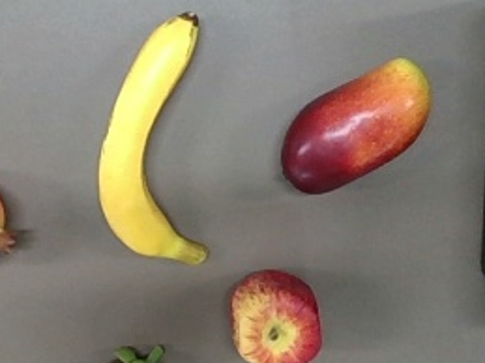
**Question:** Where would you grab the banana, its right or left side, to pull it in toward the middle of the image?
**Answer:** right

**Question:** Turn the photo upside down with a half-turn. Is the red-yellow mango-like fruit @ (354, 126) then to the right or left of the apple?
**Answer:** left

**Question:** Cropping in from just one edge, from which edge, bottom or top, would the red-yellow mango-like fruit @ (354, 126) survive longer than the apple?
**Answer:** bottom

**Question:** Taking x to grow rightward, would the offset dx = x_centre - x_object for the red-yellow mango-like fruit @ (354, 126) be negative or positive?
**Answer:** negative

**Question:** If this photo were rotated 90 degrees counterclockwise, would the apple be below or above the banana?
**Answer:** above

